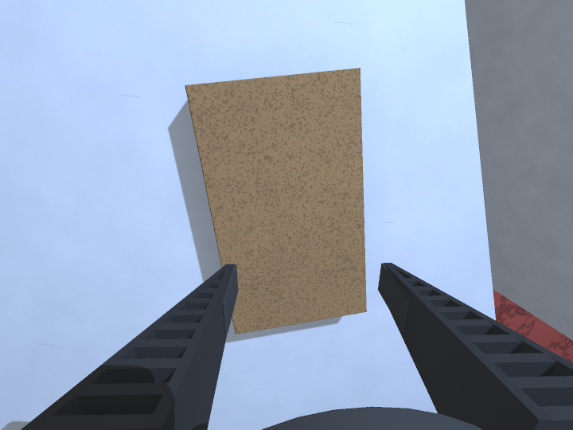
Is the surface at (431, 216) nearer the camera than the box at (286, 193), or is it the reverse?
Looks like the box at (286, 193).
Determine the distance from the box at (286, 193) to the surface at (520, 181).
I'd say 63.1 cm.
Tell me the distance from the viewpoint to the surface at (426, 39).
23.0 cm, roughly.
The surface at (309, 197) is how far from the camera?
Roughly 22.7 cm.
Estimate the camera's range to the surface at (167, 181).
I'd estimate 23.8 cm.
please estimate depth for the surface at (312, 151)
It's 21.7 cm away.
